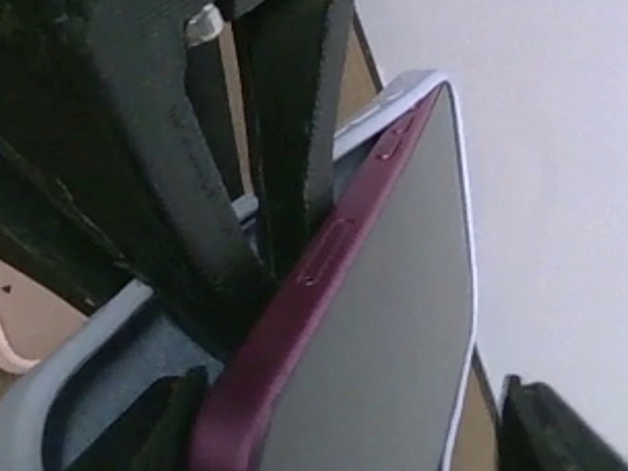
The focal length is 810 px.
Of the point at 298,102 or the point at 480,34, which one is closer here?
the point at 298,102

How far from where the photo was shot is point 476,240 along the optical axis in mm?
596

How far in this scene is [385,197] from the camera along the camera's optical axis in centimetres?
13.3

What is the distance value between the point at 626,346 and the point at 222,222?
0.495 meters

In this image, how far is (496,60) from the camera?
0.565 m

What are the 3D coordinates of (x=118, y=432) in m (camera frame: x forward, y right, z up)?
(0.079, -0.018, -0.018)

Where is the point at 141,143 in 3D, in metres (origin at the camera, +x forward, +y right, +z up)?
(0.079, -0.017, 0.009)

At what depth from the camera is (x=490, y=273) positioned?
0.592 m

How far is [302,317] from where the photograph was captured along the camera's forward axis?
0.312 feet

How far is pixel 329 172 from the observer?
124 mm

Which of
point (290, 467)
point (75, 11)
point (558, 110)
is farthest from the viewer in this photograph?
point (558, 110)

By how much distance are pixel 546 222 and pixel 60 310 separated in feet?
1.133

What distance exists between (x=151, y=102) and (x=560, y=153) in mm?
505

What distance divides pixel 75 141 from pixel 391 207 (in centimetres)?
6.9

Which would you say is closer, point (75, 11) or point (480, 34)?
point (75, 11)

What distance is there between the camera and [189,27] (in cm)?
8.3

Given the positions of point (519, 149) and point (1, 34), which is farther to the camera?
point (519, 149)

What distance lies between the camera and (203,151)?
0.089m

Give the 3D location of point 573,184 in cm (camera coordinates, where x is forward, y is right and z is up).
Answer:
(54.2, 17.7, 3.5)

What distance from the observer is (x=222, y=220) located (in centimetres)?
9.7

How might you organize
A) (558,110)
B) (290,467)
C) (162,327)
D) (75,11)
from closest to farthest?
1. (75,11)
2. (290,467)
3. (162,327)
4. (558,110)

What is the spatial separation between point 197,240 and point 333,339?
21 mm
